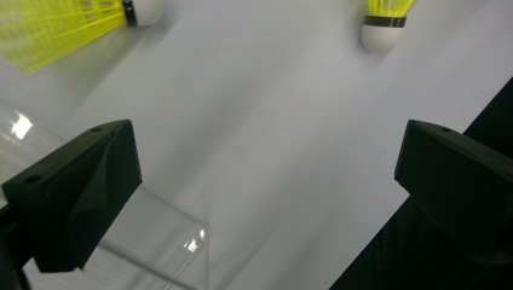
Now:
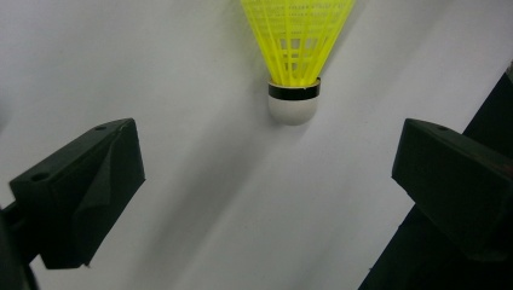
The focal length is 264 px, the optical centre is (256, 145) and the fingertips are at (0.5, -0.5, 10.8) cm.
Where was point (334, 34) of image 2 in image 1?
out of view
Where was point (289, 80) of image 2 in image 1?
[386, 11]
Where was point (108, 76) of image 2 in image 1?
out of view
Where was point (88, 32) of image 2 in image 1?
out of view
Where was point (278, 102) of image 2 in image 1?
[372, 28]
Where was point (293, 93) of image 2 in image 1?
[387, 20]
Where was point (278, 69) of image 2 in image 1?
[377, 2]
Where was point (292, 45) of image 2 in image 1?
out of view
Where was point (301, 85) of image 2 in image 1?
[395, 14]
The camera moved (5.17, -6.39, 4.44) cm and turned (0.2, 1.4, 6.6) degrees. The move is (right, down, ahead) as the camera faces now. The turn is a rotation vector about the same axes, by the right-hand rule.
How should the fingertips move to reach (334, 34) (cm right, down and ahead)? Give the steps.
Match in image 1: out of view, so can't triangulate
Estimated depth: about 11.6 cm
Right of the camera = (x - centre x) * depth / focal length = (334 - 256) * 11.6 / 264 = 3.4 cm
Down from the camera = (y - centre y) * depth / focal length = (34 - 145) * 11.6 / 264 = -4.9 cm
From the fingertips = (right, down, depth) - fingertips = (3.4, -4.9, 11.6) - (0.5, -0.5, 10.8) = (2.9, -4.4, 0.8) cm
Between the fingers? no
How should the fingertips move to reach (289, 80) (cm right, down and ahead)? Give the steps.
Match in image 1: (386, 11)
Lens distortion: small
Corrected for the turn = (386, 11) rotated by (-0.2, -1.4, -6.6) degrees = (362, 0)
Shift in y = 0 - 80 = -80 px
Pixels from centre = 0 - 145 = -145 px
Depth = (focal length * move down - pixels from centre * move ahead) / shift = (264 * (-6.39) - (-145) * 4.44) / (-80) = (-1686.96 - (-643.8)) / (-80) = -1043.16 / (-80) = 13.0 cm
Right of the camera = (x - centre x) * depth / focal length = (289 - 256) * 13.0 / 264 = 1.6 cm
Down from the camera = (y - centre y) * depth / focal length = (80 - 145) * 13.0 / 264 = -3.2 cm
From the fingertips = (right, down, depth) - fingertips = (1.6, -3.2, 13.0) - (0.5, -0.5, 10.8) = (1.1, -2.7, 2.2) cm
Between the fingers? no
